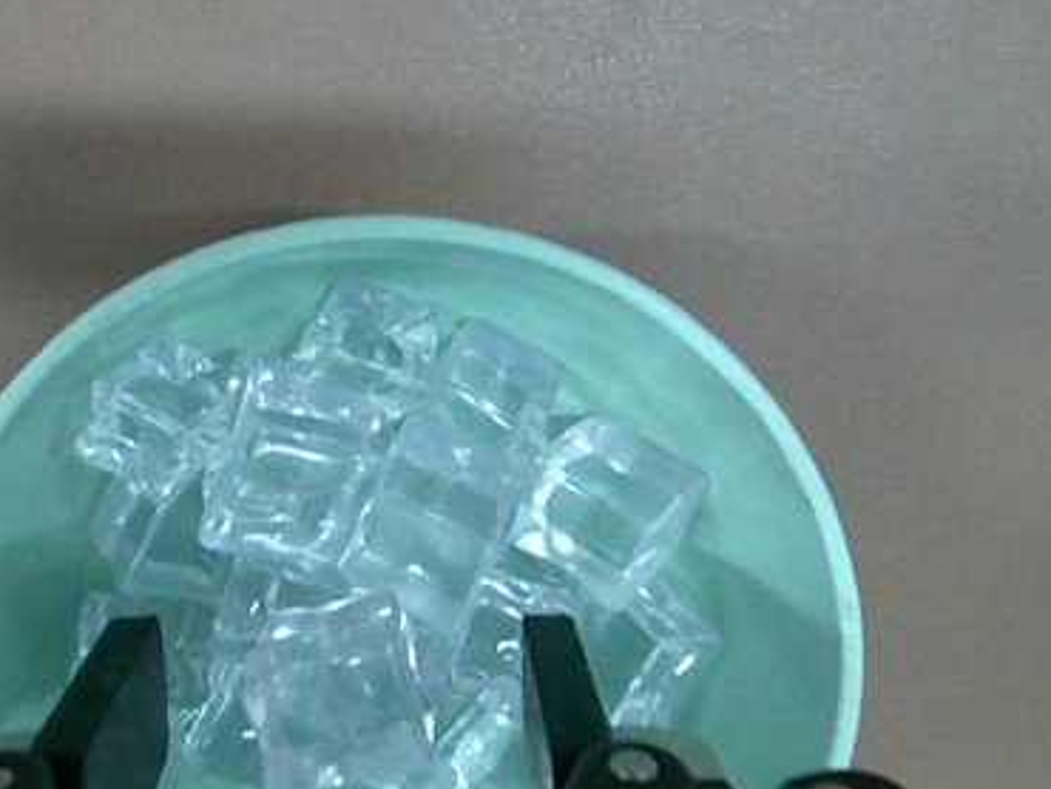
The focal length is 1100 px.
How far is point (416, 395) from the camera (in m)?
0.174
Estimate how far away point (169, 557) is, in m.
0.176
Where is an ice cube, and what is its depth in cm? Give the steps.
Location: (612, 509)
Endpoints: (568, 569), (646, 440)
Span in the image = sqrt((646 - 568)**2 + (569 - 440)**2) = 151 px
Real span ~ 2.5 cm
Distance from the camera = focal length * real span / span in the image = 1100 * 2.5 / 151 = 18.2 cm
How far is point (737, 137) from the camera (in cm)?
19.3
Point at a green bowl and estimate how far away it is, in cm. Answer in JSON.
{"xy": [762, 563], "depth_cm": 16.4}
